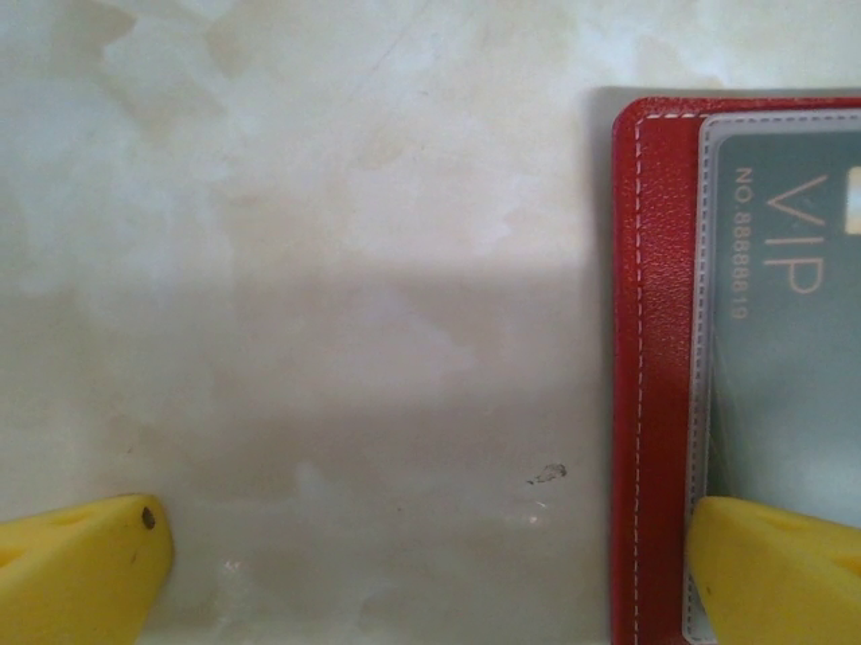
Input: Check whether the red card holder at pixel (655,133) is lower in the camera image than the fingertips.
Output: No.
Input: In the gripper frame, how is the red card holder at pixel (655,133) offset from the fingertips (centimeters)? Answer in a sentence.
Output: The TCP reaches the red card holder at pixel (655,133) after a tool-frame translation of 3.7cm right, 6.3cm up and 2.2cm forward.
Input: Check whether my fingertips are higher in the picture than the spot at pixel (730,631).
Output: Yes.
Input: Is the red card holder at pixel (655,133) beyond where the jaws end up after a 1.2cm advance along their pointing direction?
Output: Yes.
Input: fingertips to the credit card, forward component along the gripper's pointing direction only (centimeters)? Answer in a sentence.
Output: The credit card lies ahead of the gripper tips, along the gripper axis, by 1.1cm.
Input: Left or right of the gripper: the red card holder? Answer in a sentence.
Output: The red card holder is positioned to the gripper's right.
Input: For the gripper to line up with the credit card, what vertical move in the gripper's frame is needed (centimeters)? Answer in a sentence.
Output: Relative to where the jaws point in the wrist view, the credit card is 2.7cm up.
